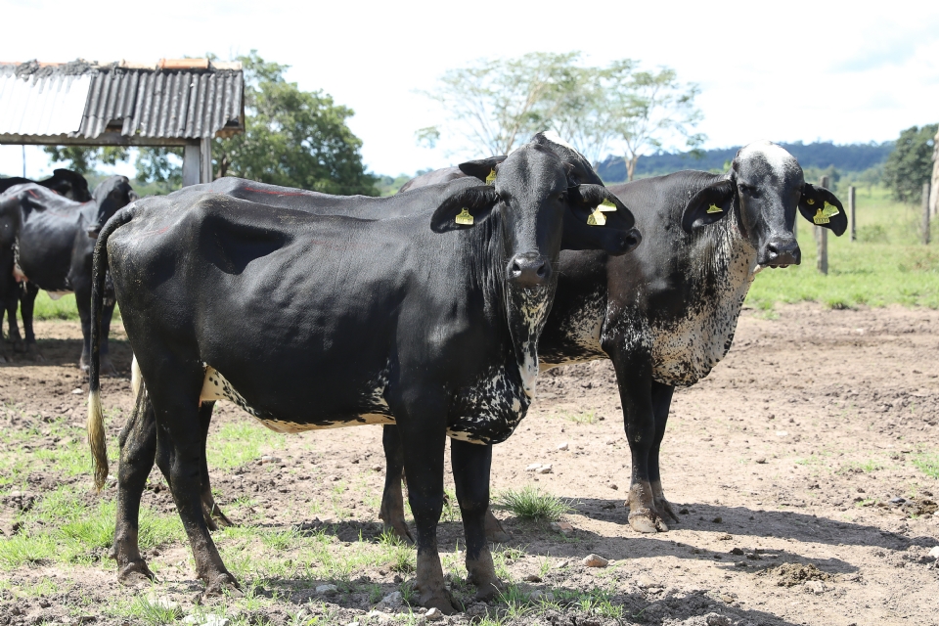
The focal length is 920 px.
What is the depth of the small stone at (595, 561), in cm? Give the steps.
Edges: (582, 561), (608, 562)
Real size ≈ 15.0 cm
Apparent size = √((608 − 582)² + (562 − 561)²) = 26 px
Distance from the camera = focal length × real size / apparent size = 920 × 15.0 / 26 = 530.8 cm
